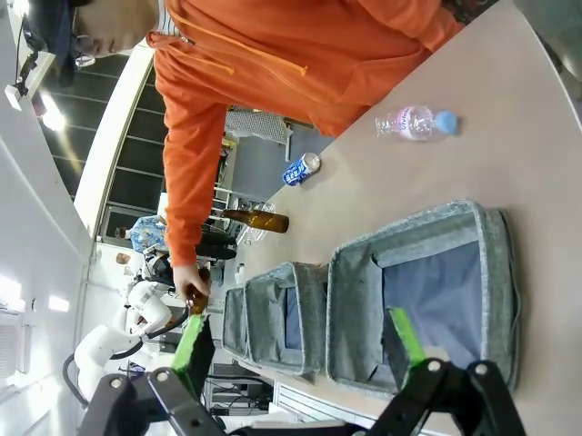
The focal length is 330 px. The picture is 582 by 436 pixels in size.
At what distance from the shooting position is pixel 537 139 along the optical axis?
300 mm

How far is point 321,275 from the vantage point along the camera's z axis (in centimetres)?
62.2

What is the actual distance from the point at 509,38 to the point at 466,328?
1.314 feet

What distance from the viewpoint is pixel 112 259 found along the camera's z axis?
5.341 metres

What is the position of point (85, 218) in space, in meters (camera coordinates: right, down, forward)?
(-3.781, -0.087, 5.201)

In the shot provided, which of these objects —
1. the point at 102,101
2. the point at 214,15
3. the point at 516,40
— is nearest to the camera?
the point at 516,40

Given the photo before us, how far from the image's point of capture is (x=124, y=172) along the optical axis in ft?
19.292

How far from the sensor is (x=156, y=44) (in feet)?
1.731

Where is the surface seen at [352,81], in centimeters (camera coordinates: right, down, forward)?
(11.6, -27.3, 58.2)

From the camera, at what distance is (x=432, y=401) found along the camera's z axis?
0.277 ft

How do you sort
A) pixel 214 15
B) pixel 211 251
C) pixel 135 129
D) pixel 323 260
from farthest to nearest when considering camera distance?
pixel 135 129 → pixel 211 251 → pixel 323 260 → pixel 214 15

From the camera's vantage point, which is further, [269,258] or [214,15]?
[269,258]

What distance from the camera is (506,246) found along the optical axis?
0.295 metres

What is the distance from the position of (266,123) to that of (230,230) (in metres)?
2.888

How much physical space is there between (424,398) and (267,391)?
2.812m

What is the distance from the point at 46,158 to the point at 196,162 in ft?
10.732

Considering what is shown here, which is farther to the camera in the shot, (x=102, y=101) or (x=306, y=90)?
(x=102, y=101)

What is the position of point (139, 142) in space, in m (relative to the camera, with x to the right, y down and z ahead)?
(-3.129, -1.668, 6.102)

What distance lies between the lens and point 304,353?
0.554 metres

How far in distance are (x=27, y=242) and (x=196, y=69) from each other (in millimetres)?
3262

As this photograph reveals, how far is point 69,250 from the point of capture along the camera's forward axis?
4.082 metres

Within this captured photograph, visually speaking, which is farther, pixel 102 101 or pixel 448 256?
pixel 102 101

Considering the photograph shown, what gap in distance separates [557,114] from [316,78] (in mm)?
423
